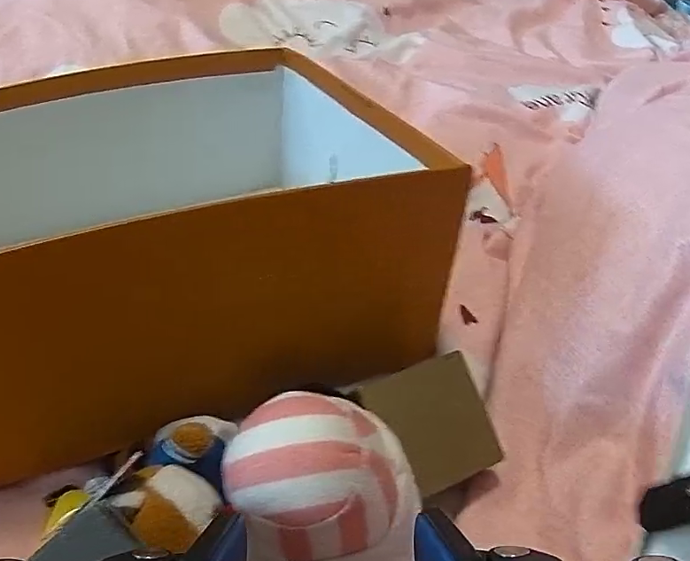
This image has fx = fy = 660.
Hey, which is nearer the camera, point <314, 471> or point <4, 93>?
point <314, 471>

Depth check: which is nearer the camera, point <434, 19> or point <73, 4>?
point <73, 4>

Depth to point <41, 254>, please. I need it in centimetres.
approx. 22.4 centimeters

point <547, 525> vs point <339, 2>, which is further away
point <339, 2>

Can you measure point <547, 525> to point <434, 19> in centimetres?
approx. 68.9 centimeters

How long would a straight line from point <73, 4> to point <314, 471> be in centimetres?
approx. 55.8 centimeters

Point <41, 254> to point <339, 2>, how far in centimetres?
approx. 61.2 centimeters

